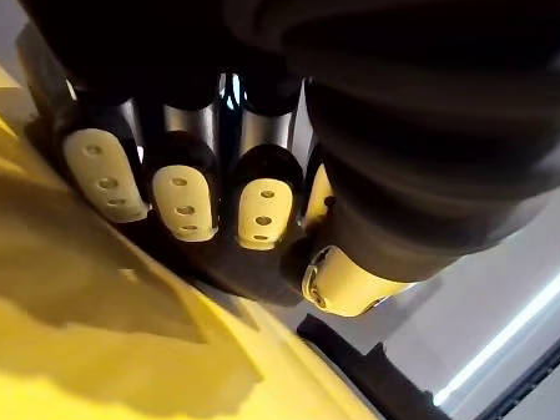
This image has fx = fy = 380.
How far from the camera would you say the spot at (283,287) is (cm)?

15.5

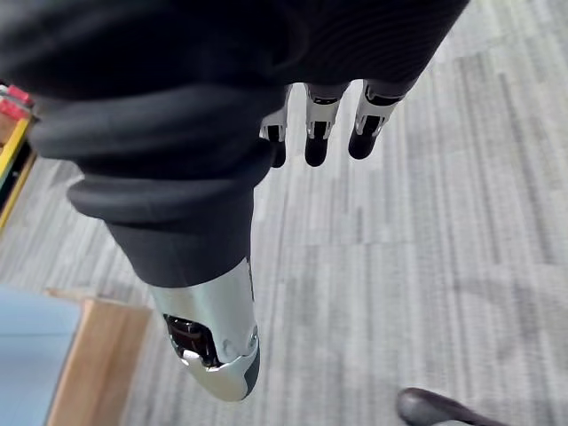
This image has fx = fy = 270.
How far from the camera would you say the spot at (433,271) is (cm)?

53.8

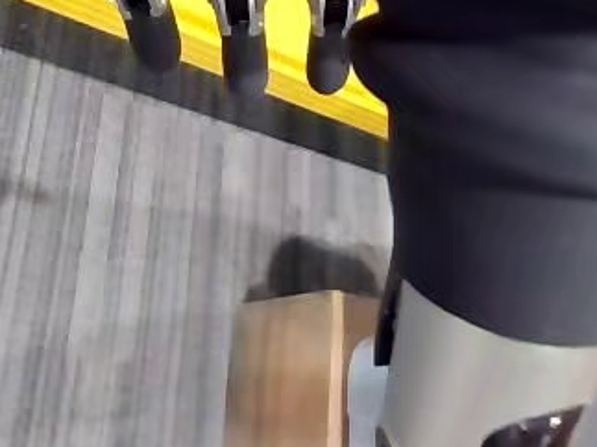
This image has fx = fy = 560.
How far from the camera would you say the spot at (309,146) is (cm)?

75.0

